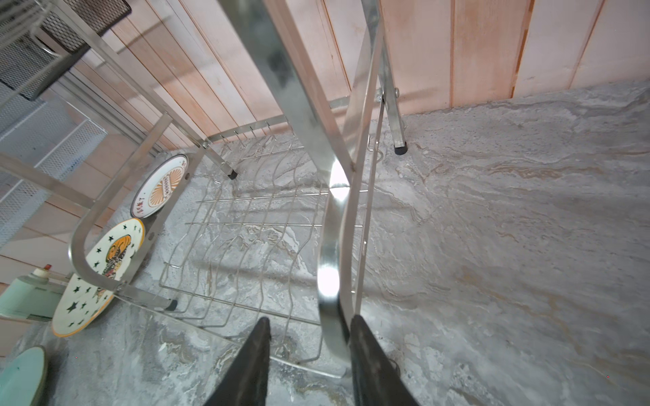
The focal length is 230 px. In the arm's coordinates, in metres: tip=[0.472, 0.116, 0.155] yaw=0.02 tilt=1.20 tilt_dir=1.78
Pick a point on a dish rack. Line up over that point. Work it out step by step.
Dish rack: pixel (276, 223)
Where the gripper would land: (316, 333)
Gap right in the image ≈ -0.115 m
Gap up in the image ≈ 0.165 m
Image right, in the arm's axes = (cos(yaw), sin(yaw)) = (cos(0.02), sin(0.02)) = (1.000, 0.020)
Image up, in the arm's axes = (-sin(yaw), cos(yaw)) = (-0.020, 1.000)
Move = gap right × image right + gap up × image up = -0.115 × (1.000, 0.020) + 0.165 × (-0.020, 1.000) = (-0.118, 0.163) m
New position = tip + move = (0.472, 0.116) + (-0.118, 0.163) = (0.354, 0.279) m
Distance to move = √((-0.118)² + 0.163²) = 0.201 m
Lined up before the move (within 0.02 m)? 0.201 ≥ 0.02, so no
